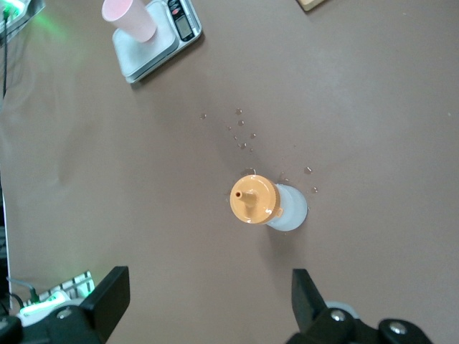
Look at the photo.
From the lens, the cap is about 29.3 centimetres away.
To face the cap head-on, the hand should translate 3.6 centimetres right and 1.9 centimetres up.
